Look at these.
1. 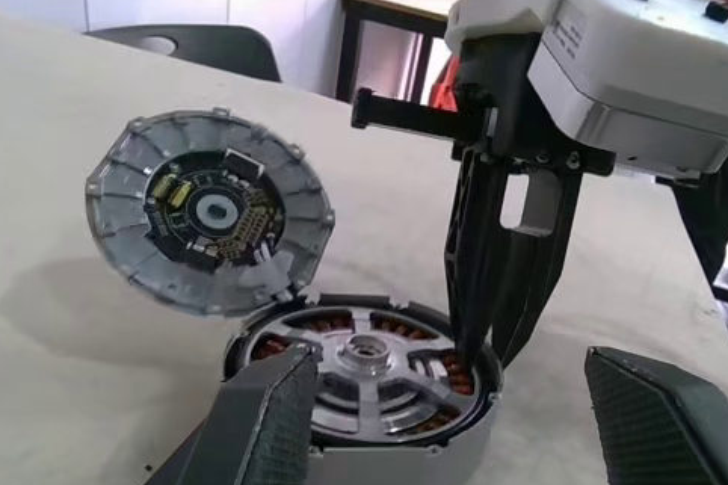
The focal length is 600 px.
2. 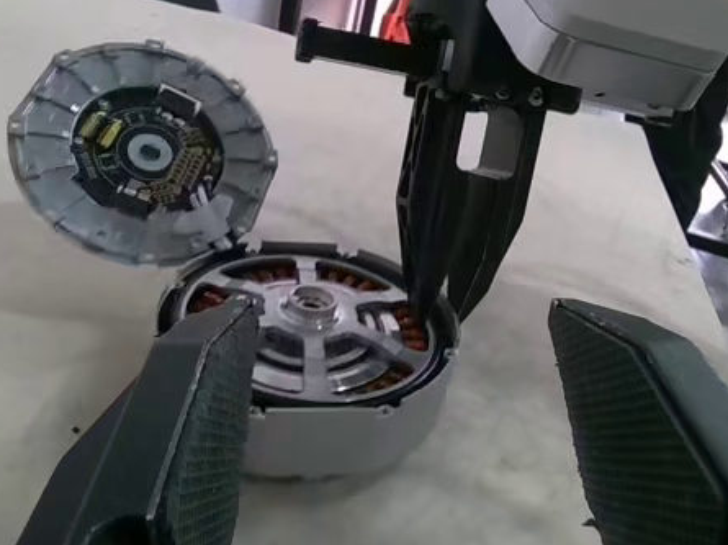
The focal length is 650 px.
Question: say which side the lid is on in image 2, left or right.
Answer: left

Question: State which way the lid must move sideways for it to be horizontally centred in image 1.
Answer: right

